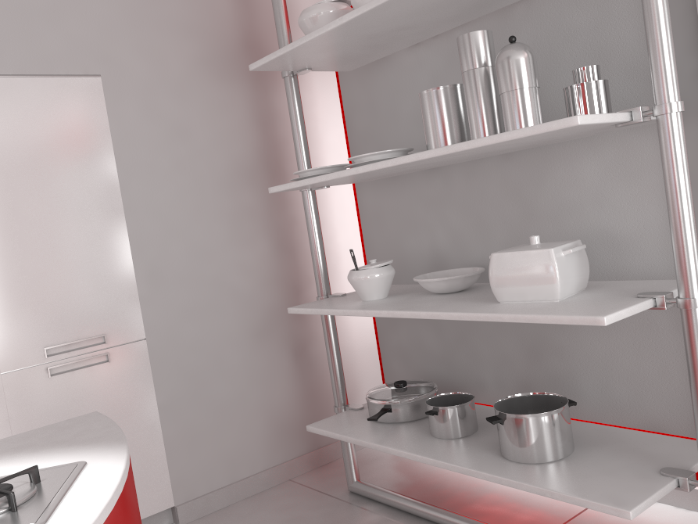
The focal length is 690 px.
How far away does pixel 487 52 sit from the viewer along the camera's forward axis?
2.09m

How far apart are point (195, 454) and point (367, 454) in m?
0.94

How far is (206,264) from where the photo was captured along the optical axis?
328 centimetres

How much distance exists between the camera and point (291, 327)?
3558 millimetres

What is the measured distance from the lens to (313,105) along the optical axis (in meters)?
3.69

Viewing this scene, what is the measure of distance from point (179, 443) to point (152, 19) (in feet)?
6.35

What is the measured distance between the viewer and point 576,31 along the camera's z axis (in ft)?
7.60

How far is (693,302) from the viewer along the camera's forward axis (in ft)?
5.94

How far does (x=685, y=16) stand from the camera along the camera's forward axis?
2040 millimetres

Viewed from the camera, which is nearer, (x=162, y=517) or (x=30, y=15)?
(x=30, y=15)

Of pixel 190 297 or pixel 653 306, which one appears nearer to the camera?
pixel 653 306

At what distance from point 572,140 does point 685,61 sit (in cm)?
44

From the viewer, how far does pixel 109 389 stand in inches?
117

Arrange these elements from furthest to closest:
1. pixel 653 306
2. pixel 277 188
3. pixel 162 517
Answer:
pixel 162 517
pixel 277 188
pixel 653 306

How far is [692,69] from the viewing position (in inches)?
80.7

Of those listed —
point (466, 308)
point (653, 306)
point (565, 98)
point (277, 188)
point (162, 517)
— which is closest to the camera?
point (653, 306)

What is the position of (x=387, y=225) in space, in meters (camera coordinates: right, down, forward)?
(0.18, -0.17, 3.22)

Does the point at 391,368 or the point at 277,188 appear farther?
the point at 391,368

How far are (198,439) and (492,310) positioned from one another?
1.73 meters

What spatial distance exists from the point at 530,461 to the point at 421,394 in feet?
2.24

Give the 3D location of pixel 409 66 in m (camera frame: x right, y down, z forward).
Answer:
(0.26, -0.83, 2.94)

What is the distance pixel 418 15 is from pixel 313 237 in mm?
1105

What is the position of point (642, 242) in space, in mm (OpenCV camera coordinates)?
(952, -62, 2260)
